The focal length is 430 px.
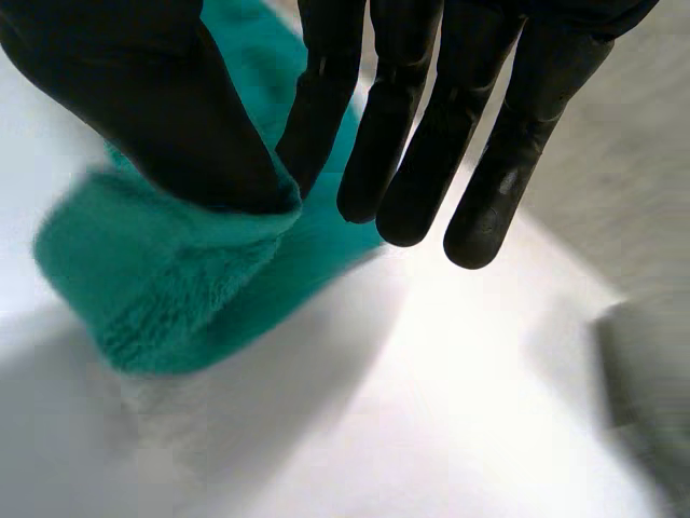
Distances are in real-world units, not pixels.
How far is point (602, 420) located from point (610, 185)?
415 mm

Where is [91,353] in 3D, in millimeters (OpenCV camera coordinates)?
(-80, 31, 135)

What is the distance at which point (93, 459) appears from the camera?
0.115m

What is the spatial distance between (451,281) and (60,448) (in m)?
0.260

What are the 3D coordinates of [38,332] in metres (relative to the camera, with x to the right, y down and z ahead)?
(-0.094, 0.024, 0.130)

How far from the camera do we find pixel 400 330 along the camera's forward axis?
23.7cm

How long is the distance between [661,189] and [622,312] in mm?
281

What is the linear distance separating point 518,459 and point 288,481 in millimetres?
135

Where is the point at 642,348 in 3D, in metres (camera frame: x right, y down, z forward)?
(0.229, 0.070, 0.320)

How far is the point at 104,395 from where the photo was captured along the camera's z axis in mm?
128

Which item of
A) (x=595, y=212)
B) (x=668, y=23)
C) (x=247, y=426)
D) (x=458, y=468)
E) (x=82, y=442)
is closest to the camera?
(x=82, y=442)

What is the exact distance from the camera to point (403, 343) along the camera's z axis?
230mm

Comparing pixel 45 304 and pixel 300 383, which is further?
pixel 300 383

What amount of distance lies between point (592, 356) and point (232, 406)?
344mm

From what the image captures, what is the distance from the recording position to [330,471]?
5.99 inches

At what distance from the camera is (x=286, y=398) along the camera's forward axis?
164 millimetres

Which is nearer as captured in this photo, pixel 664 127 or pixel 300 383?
pixel 300 383

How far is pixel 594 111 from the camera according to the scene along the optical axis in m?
0.573

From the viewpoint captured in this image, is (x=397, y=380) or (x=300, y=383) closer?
(x=300, y=383)

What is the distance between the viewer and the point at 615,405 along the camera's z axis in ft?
1.005

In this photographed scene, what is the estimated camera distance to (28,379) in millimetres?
120

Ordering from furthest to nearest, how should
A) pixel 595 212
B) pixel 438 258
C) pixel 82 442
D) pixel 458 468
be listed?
1. pixel 595 212
2. pixel 438 258
3. pixel 458 468
4. pixel 82 442

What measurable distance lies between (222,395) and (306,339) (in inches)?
2.01
